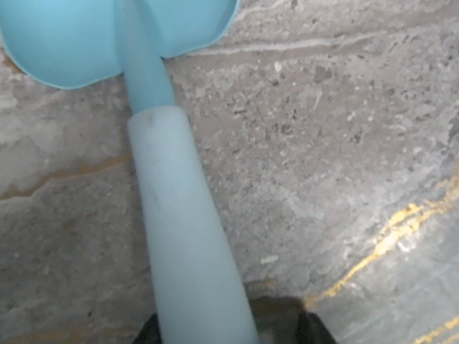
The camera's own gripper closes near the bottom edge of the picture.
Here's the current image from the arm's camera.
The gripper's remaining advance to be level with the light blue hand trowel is four centimetres.
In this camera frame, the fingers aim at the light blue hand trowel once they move up.
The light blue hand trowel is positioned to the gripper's left.
